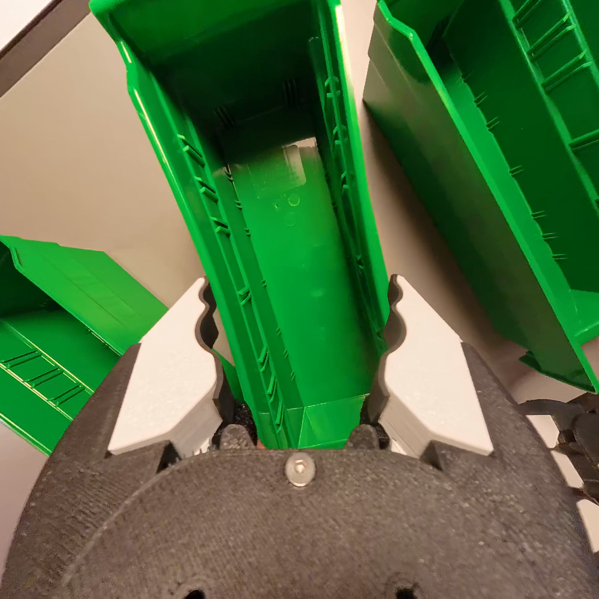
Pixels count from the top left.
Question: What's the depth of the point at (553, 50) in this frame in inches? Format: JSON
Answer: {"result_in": 6.4}

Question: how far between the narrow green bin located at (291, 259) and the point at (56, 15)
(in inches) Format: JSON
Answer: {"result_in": 11.7}

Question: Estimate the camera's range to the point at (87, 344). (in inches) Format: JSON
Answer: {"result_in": 10.2}

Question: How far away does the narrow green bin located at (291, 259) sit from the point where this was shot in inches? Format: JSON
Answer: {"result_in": 7.9}

